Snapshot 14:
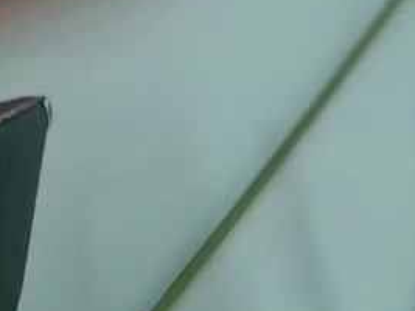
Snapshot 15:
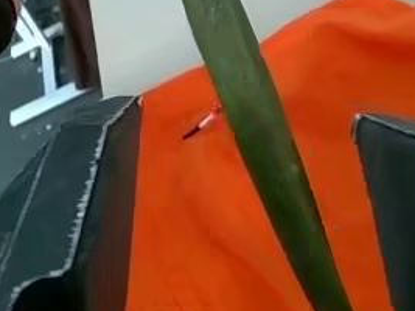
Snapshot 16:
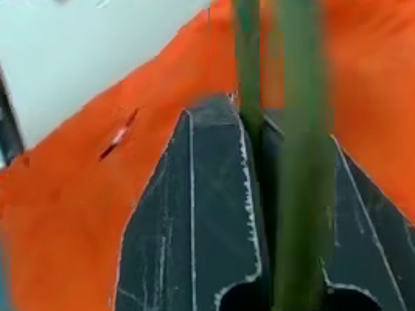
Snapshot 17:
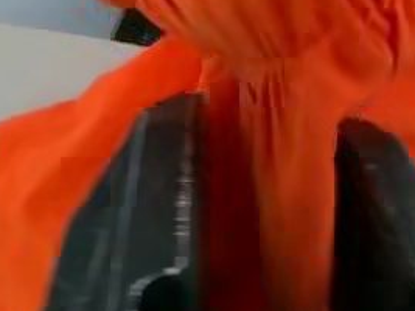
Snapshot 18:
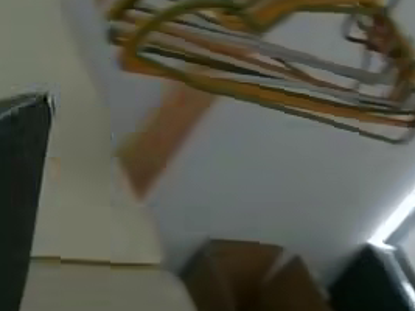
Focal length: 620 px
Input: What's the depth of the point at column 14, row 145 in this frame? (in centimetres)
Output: The depth is 8.6 cm.
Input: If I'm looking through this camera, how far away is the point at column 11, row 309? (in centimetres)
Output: It's roughly 8.4 cm from the lens.
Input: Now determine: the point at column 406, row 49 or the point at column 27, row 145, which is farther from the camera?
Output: That would be the point at column 406, row 49.
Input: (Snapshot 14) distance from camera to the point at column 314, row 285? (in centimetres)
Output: The depth is 19.4 cm.
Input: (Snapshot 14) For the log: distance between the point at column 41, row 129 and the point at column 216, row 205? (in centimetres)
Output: I get 9.6 cm.
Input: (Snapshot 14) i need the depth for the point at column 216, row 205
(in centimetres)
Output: Estimated at 18.8 cm.
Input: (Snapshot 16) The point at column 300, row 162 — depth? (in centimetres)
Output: Roughly 6.5 cm.
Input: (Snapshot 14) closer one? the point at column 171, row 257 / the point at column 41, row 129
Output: The point at column 41, row 129 is in front.
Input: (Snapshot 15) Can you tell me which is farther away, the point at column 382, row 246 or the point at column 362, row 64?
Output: The farther one is the point at column 362, row 64.
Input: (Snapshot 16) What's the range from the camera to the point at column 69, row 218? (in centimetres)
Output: Estimated at 33.2 cm.
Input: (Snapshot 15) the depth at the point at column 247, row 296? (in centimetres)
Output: Somewhere near 25.8 cm.
